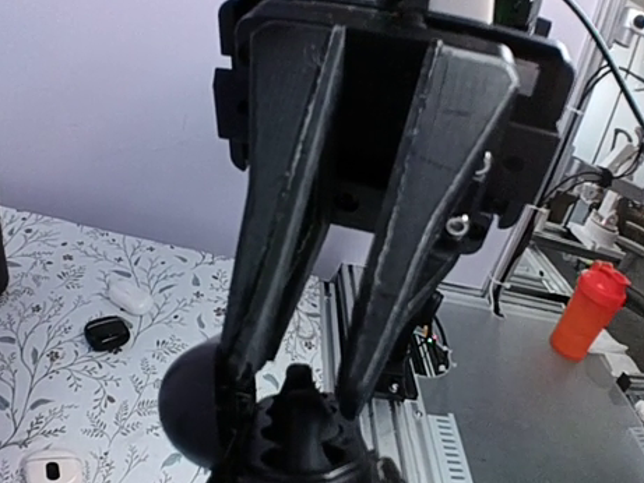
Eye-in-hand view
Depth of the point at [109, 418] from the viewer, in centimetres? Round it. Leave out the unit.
43

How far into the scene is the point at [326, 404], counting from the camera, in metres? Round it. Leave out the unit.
0.09

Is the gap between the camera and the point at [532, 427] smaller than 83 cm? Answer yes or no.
Yes

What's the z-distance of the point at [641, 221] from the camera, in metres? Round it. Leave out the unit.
3.67

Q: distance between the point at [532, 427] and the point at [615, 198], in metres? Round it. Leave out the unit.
0.92

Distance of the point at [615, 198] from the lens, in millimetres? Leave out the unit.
1203

